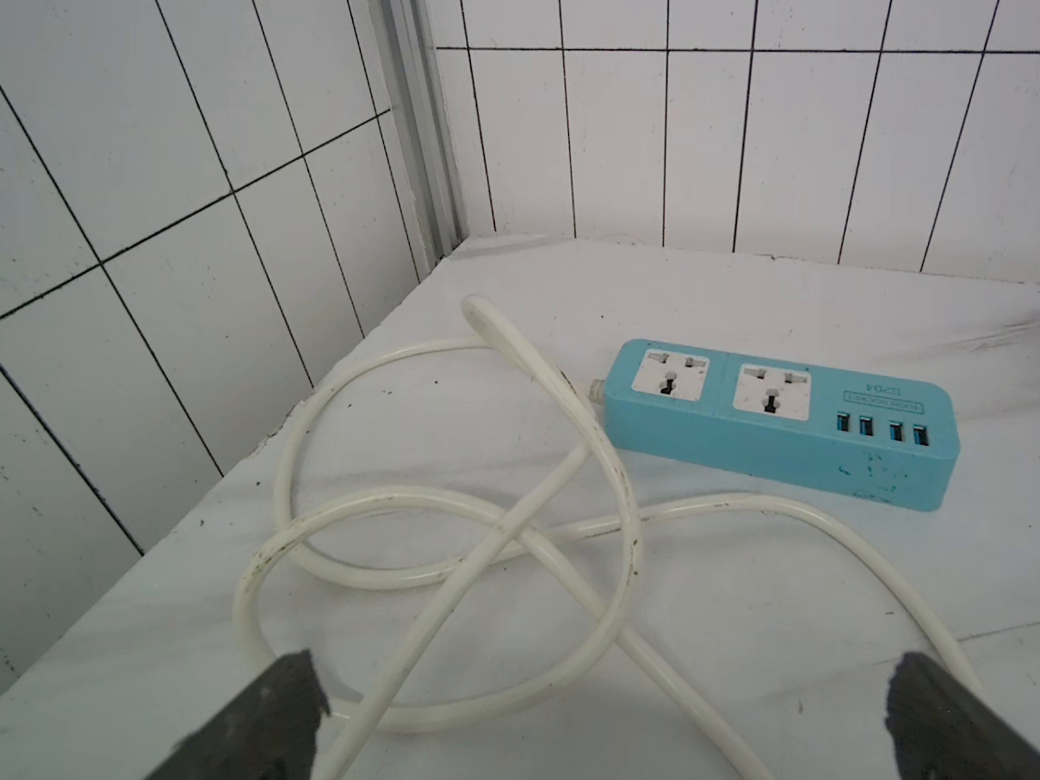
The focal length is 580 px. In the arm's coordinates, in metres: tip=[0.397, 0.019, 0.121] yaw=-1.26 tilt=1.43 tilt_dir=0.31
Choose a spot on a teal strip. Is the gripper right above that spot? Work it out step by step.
Teal strip: pixel (779, 424)
Spot straight below the gripper: below the image
Gap right in the image: about 0.081 m
Gap up in the image: about 0.140 m
Image right, in the arm's axes = (cos(yaw), sin(yaw)) = (cos(-1.26), sin(-1.26)) = (0.306, -0.952)
Image up, in the arm's axes = (-sin(yaw), cos(yaw)) = (0.952, 0.306)
Move = gap right * image right + gap up * image up = 0.081 * (0.306, -0.952) + 0.140 * (0.952, 0.306) = (0.158, -0.034) m
Goal = tip + move = (0.397, 0.019) + (0.158, -0.034) = (0.555, -0.015) m
Length of the move = sqrt(0.158^2 + (-0.034)^2) = 0.162 m
Lined up (within 0.02 m)? 0.162 >= 0.02, so no
